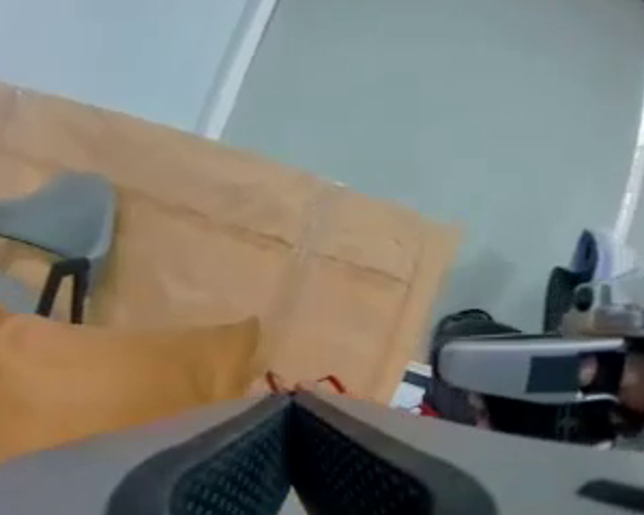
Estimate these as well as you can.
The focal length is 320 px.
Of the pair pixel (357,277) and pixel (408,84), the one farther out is pixel (408,84).
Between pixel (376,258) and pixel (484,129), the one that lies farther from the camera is pixel (484,129).
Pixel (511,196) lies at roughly 115.6 centimetres from the camera.
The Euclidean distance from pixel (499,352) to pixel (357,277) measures 75.7 centimetres.
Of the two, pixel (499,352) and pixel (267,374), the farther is pixel (267,374).
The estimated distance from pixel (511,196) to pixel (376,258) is 66.6 centimetres.
